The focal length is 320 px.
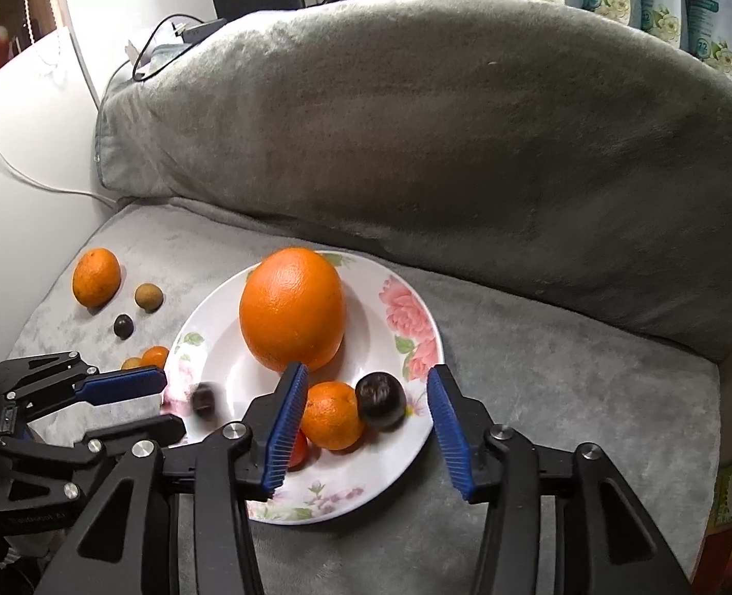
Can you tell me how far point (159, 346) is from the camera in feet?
0.708

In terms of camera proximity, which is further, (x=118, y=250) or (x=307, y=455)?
(x=118, y=250)

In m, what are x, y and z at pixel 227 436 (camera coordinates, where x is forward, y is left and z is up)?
(0.072, 0.036, -0.037)

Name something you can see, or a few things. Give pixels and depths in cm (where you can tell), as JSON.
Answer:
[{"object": "mandarin", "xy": [333, 415], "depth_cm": 14.6}, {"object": "white cable", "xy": [12, 171]}]

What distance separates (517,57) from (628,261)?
13.6cm

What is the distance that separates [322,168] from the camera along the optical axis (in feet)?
0.678

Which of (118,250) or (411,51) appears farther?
(118,250)

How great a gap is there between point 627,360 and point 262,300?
24.4 centimetres

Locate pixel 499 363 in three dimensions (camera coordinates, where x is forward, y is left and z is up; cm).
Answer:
(18.6, -8.5, -4.2)

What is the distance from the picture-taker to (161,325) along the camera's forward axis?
9.81 inches

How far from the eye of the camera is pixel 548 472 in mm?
62

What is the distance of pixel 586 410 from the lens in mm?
152

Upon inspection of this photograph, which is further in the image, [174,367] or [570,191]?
[174,367]

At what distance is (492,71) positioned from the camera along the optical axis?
0.115m

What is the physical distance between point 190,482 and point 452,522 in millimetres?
135

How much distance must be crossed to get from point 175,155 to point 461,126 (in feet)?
0.986

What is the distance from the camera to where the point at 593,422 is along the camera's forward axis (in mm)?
146

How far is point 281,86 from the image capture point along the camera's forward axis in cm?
16.5
